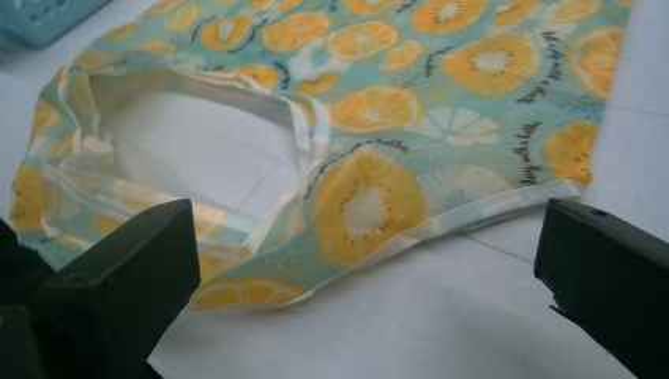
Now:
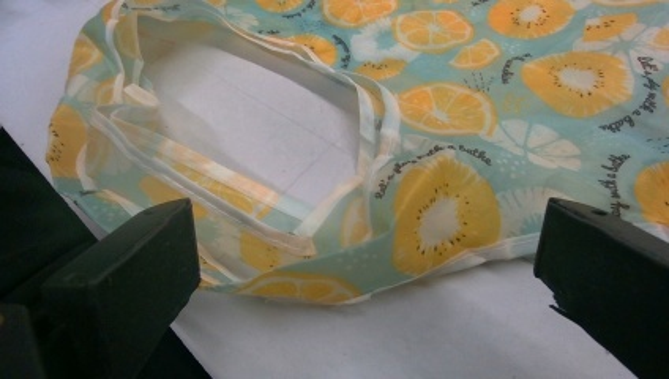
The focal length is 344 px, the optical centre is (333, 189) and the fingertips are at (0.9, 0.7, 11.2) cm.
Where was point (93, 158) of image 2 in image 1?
[49, 207]
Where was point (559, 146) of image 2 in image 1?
[479, 124]
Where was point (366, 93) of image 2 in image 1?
[300, 108]
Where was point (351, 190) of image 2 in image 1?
[292, 198]
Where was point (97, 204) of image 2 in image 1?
[55, 249]
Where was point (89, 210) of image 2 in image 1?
[48, 255]
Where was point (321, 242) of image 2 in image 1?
[261, 249]
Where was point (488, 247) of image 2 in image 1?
[417, 227]
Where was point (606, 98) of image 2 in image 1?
[517, 74]
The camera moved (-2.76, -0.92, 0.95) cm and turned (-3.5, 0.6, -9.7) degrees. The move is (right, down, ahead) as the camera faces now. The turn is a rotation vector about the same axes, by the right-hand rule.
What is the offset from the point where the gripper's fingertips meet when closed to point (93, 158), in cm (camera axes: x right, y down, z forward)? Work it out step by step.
Same point in image 1: (49, 207)
Lens distortion: small
With the camera's turn undone = (49, 207) rotated by (3.5, -0.6, 9.7) degrees = (45, 137)
Disparity in x = 45 - 93 = -48 px
Pixels from centre = 45 - 333 = -288 px
Depth = (focal length × move right - pixels from centre × move ahead) / disparity = (344 × (-2.76) - (-288) × 0.95) / (-48) = (-949.44 - (-273.6)) / (-48) = -675.84 / (-48) = 14.1 cm
Right of the camera ≈ -10.0 cm
Down from the camera ≈ -1.2 cm
Offset = (right, down, depth) - fingertips = (-10.0, -1.2, 14.1) - (0.9, 0.7, 11.2) = (-10.9, -1.9, 2.9) cm
Between the fingers? no
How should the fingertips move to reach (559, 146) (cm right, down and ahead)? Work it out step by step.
Same point in image 1: (479, 124)
Lens distortion: small
With the camera's turn undone = (479, 124) rotated by (3.5, -0.6, 9.7) degrees = (487, 128)
Disparity in x = 487 - 559 = -72 px
Pixels from centre = 487 - 333 = 154 px
Depth = (focal length × move right - pixels from centre × move ahead) / disparity = (344 × (-2.76) - 154 × 0.95) / (-72) = (-949.44 - 146.3) / (-72) = -1095.74 / (-72) = 15.2 cm
Right of the camera = (x - centre x) × depth / focal length = (559 - 333) × 15.2 / 344 = 10.0 cm
Down from the camera = (y - centre y) × depth / focal length = (146 - 189) × 15.2 / 344 = -1.9 cm
Offset = (right, down, depth) - fingertips = (10.0, -1.9, 15.2) - (0.9, 0.7, 11.2) = (9.1, -2.6, 4.0) cm
Between the fingers? no
